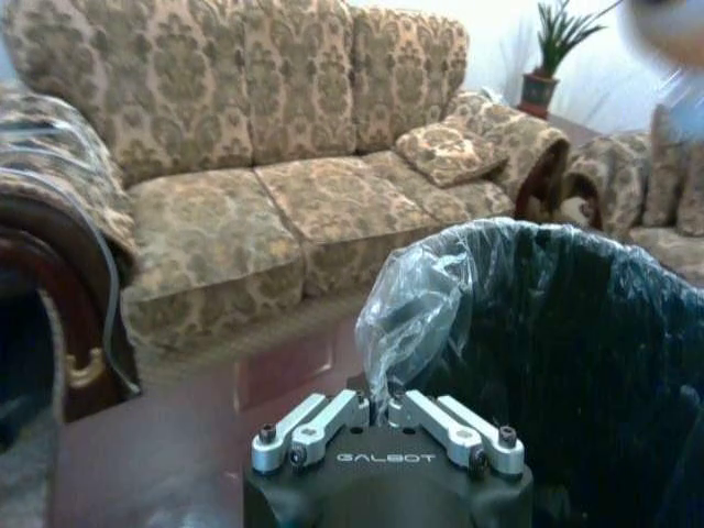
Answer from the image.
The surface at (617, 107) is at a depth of 2.88 meters.
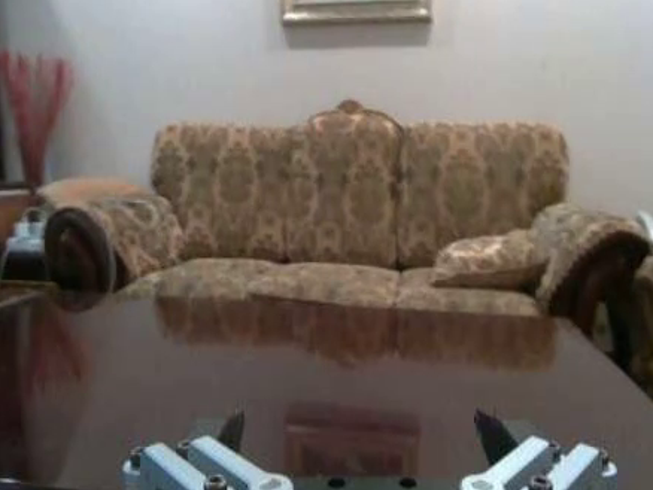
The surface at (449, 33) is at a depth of 2.47 meters.
